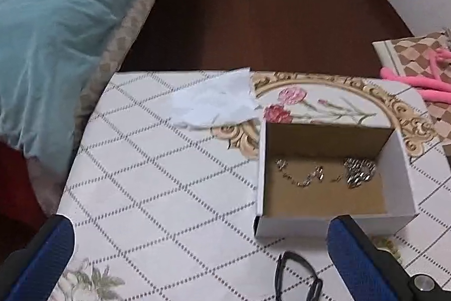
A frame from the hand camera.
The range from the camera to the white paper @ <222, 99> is 47.2 centimeters.
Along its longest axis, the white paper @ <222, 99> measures 13.2 centimeters.
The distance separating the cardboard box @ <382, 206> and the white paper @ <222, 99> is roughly 28.0 centimeters.
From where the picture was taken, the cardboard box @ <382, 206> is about 34.1 centimeters away.
